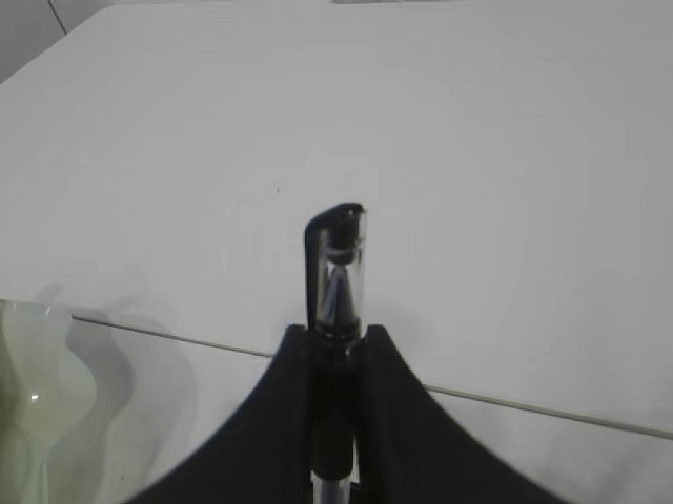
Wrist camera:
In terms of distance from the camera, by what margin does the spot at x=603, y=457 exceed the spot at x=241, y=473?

About 211 millimeters further away.

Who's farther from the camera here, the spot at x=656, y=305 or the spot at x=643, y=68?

It would be the spot at x=643, y=68.

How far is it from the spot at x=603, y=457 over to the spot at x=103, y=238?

It comes to 423 millimeters.

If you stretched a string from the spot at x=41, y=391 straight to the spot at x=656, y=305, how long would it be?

My estimate is 411 millimeters.

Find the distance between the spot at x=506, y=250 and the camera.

Depth: 385 millimeters.

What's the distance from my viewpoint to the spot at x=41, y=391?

Approximately 353 millimeters.

